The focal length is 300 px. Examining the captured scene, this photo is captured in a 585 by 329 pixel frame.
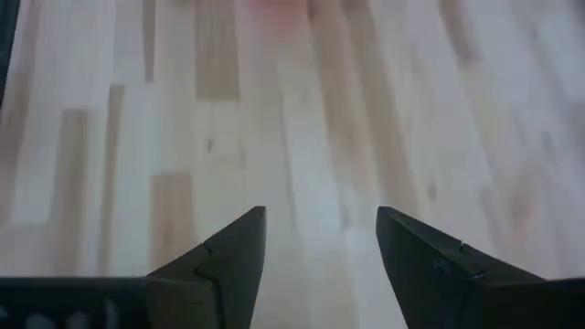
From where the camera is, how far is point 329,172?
30.2 centimetres

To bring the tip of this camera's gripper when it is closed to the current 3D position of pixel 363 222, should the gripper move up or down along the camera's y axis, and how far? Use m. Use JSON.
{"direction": "down", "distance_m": 0.037}

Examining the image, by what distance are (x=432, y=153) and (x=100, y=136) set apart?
0.343m

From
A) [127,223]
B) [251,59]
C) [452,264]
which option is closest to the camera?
[452,264]

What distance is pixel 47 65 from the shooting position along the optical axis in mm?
307

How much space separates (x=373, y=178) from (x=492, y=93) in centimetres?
19.0

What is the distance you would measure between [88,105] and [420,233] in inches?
13.23

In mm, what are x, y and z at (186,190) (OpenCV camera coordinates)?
(-103, 24, 283)

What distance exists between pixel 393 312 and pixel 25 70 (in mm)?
435

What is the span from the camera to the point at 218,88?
1.044 ft

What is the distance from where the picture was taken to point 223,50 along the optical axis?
0.333m

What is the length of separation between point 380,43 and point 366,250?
0.244 metres

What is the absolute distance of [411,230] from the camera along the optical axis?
83 mm

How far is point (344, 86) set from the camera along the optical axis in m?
0.334

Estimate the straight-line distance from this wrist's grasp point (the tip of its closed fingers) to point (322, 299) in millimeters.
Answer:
188

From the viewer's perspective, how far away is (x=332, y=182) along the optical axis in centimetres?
30.0

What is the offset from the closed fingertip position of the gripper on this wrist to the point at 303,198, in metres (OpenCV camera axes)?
(-0.002, 0.014, 0.182)

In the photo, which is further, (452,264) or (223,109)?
(223,109)

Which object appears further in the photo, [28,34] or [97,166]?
[28,34]

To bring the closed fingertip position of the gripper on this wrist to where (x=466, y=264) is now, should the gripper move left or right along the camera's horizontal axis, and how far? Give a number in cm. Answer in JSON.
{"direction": "right", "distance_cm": 2.7}

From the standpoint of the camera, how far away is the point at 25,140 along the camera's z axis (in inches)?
11.09

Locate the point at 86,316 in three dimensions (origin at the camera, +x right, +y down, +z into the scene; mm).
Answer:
(-26, 19, 36)

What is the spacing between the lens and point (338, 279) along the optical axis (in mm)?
273

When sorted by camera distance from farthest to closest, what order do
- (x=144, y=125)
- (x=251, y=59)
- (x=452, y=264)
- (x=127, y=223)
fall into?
(x=251, y=59)
(x=144, y=125)
(x=127, y=223)
(x=452, y=264)

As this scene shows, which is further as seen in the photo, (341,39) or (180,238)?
(341,39)

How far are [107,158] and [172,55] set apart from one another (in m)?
0.130

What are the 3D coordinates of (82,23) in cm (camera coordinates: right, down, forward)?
(-23.5, -15.8, 32.5)
